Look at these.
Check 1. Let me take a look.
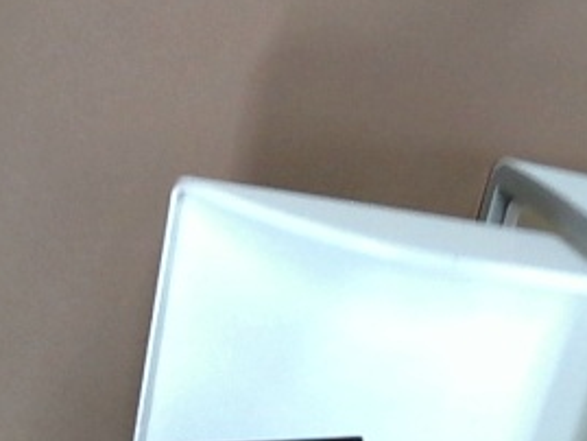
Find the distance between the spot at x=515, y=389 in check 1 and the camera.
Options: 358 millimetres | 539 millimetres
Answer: 358 millimetres
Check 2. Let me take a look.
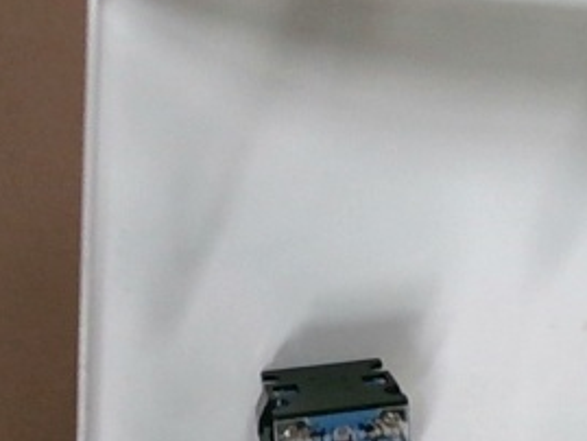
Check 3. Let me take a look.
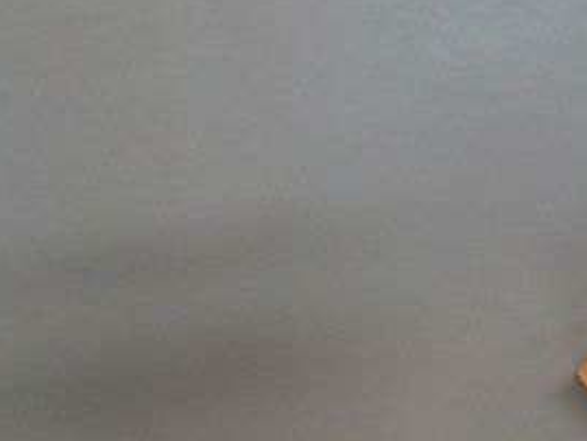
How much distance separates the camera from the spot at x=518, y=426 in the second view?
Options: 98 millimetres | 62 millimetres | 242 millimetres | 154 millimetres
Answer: 242 millimetres
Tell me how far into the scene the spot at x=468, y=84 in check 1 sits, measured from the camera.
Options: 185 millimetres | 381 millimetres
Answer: 381 millimetres
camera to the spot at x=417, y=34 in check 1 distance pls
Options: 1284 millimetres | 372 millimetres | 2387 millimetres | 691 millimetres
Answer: 372 millimetres
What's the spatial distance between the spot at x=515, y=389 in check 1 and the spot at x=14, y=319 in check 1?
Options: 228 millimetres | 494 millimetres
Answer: 228 millimetres
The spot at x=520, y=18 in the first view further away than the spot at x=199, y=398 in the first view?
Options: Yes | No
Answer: Yes
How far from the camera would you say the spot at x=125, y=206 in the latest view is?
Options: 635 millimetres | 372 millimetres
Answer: 635 millimetres
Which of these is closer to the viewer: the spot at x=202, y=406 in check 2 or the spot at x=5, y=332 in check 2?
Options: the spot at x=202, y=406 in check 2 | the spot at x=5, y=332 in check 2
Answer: the spot at x=202, y=406 in check 2
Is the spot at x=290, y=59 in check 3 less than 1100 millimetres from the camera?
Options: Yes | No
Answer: Yes
